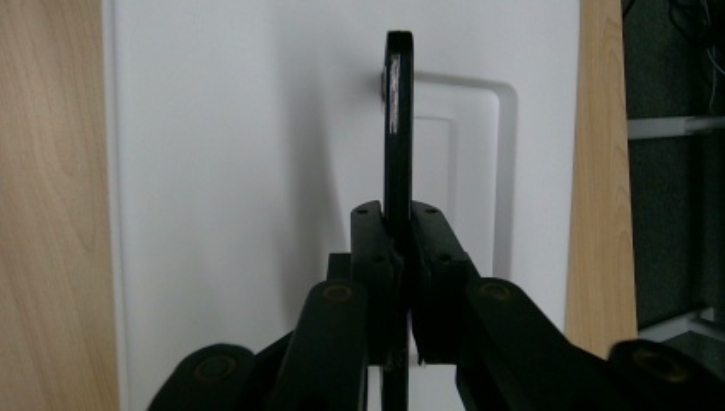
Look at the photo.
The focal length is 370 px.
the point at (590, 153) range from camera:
14 in.
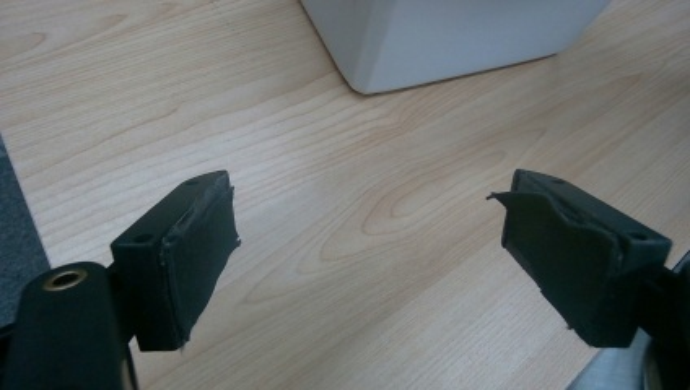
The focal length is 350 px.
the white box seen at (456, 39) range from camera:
9 in.
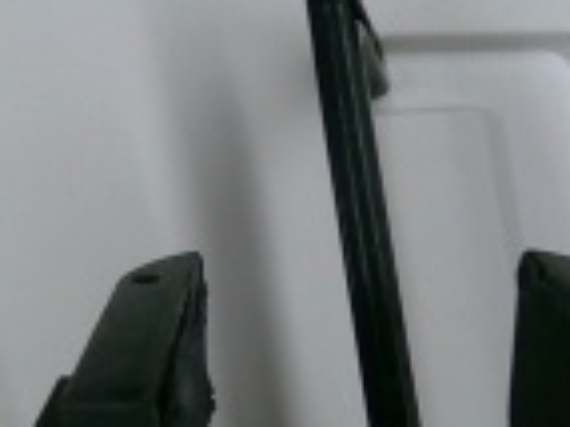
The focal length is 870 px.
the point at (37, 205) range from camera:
6 in.
